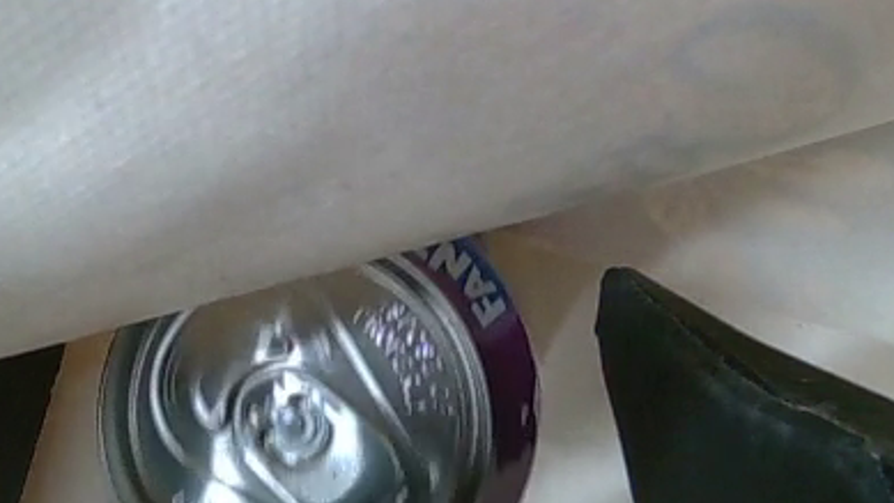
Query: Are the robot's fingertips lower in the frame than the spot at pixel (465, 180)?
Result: Yes.
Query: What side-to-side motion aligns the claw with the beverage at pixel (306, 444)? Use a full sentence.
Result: I need to move sideways to line up with the beverage at pixel (306, 444), and the move is 0.2 cm left.
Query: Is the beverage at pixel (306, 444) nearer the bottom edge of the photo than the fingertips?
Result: Yes.
